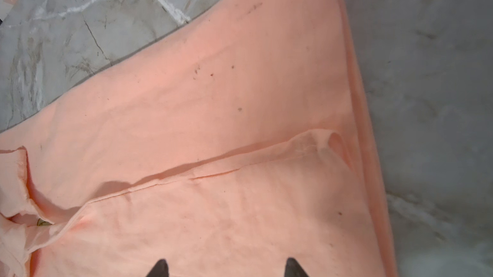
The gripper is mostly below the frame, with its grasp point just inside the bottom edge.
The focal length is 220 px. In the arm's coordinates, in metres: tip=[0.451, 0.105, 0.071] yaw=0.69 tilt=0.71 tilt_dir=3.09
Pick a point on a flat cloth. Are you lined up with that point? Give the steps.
Flat cloth: at (223, 124)
Where the gripper would land if lowered vertically: (262, 235)
Error right in the image ≈ -0.028 m
Error up in the image ≈ 0.065 m
Image right, in the arm's axes = (cos(yaw), sin(yaw)) = (cos(0.69), sin(0.69)) = (0.771, 0.637)
Image up, in the arm's axes = (-sin(yaw), cos(yaw)) = (-0.637, 0.771)
Move = error right · image right + error up · image up = -0.028 · (0.771, 0.637) + 0.065 · (-0.637, 0.771) = (-0.063, 0.032) m
New position = tip + move = (0.451, 0.105) + (-0.063, 0.032) = (0.388, 0.137) m
Distance to move = √((-0.063)² + 0.032²) = 0.071 m
Lined up (within 0.02 m)? 0.071 ≥ 0.02, so no
